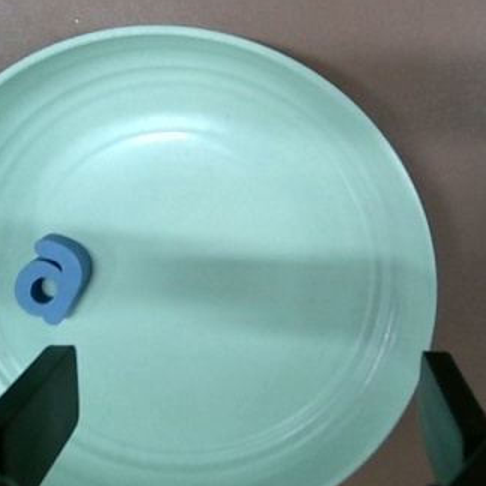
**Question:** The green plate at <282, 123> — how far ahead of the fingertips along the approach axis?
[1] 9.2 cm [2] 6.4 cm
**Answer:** 2

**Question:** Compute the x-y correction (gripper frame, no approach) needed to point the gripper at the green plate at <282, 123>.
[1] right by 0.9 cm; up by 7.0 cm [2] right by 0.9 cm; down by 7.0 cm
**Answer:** 1

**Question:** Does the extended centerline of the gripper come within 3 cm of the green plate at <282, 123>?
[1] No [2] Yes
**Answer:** 1

